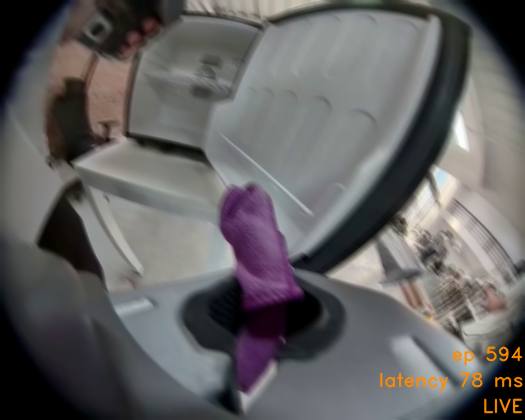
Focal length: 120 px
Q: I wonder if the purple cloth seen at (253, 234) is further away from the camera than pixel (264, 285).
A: Yes
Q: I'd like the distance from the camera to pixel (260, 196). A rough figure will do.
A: 107 mm
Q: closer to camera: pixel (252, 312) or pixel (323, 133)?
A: Pixel (252, 312)
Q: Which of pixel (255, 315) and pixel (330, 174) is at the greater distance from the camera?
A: Pixel (330, 174)
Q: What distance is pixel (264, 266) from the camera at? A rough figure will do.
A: 80 mm
